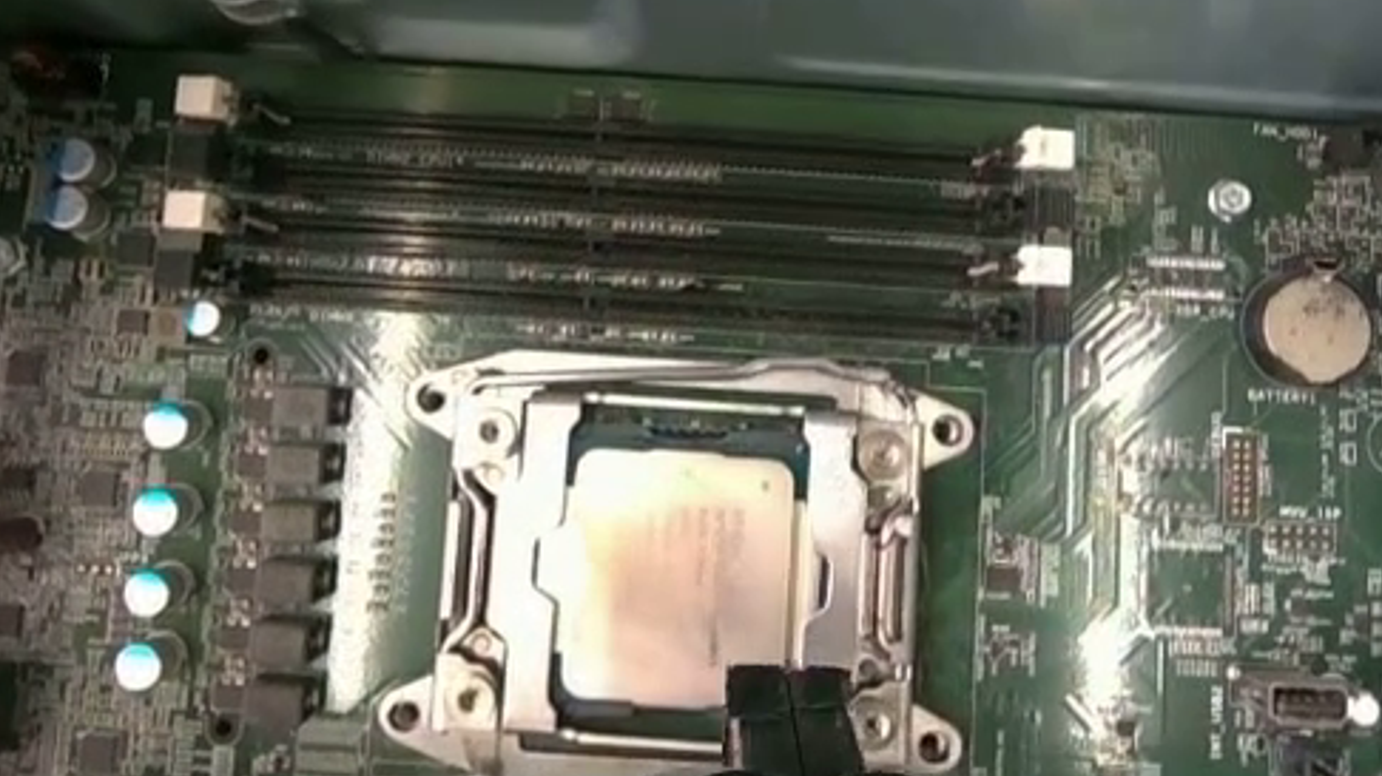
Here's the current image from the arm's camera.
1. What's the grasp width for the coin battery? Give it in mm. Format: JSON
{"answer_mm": 23}
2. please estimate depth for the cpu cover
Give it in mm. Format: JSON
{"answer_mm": 198}
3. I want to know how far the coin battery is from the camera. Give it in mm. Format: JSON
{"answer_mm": 204}
